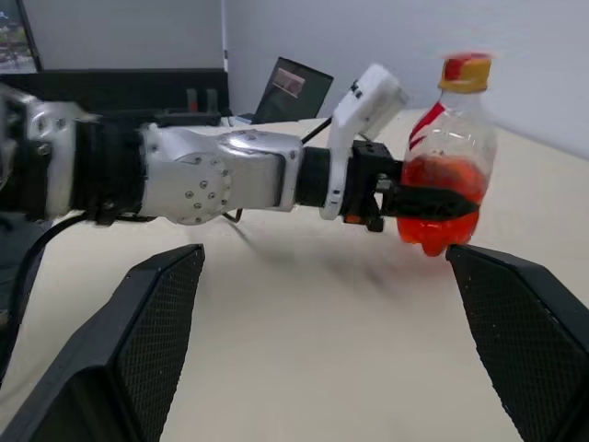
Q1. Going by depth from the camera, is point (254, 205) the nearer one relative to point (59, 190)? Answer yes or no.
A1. no

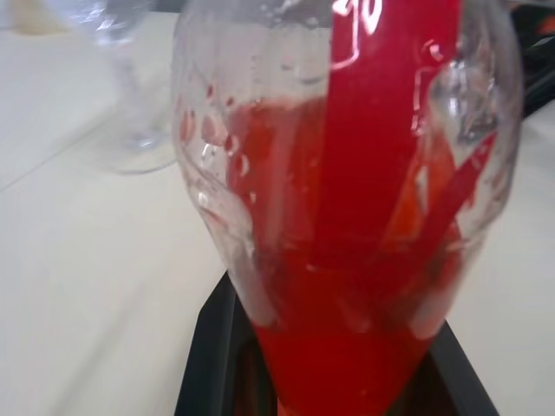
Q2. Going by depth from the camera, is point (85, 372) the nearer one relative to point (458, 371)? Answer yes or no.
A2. no

